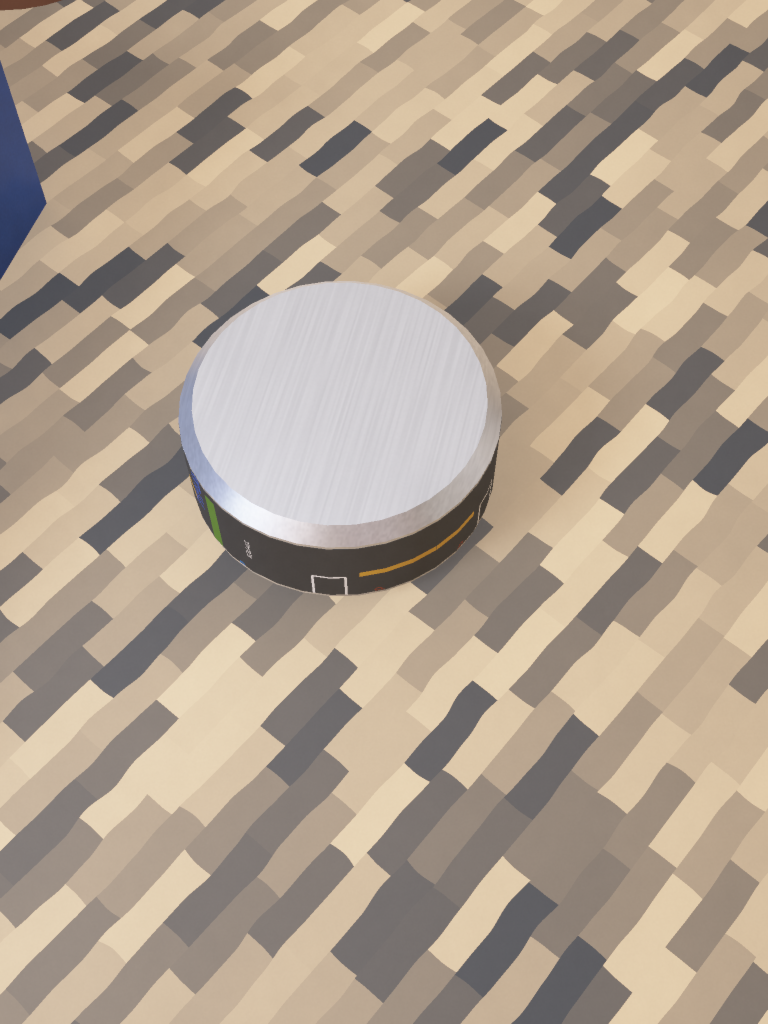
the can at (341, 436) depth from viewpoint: 326 mm.
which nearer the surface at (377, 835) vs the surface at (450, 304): The surface at (377, 835).
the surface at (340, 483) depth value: 319 mm.
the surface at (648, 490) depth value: 359 mm.
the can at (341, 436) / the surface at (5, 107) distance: 149 mm.
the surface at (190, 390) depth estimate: 335 mm.
